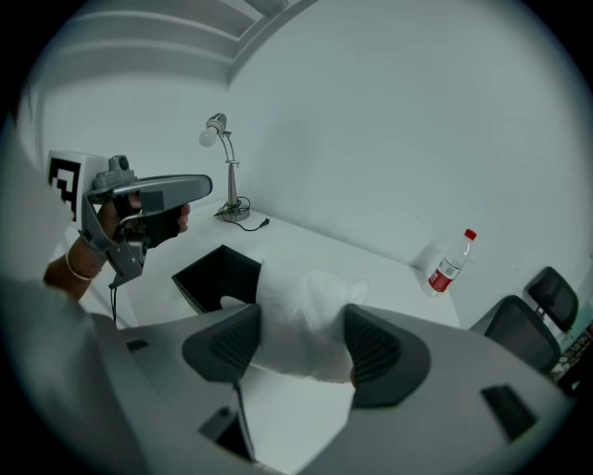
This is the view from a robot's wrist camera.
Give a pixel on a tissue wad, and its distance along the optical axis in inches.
296,298, 3.8 inches
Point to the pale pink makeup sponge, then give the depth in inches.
I don't see the pale pink makeup sponge anywhere in the frame.
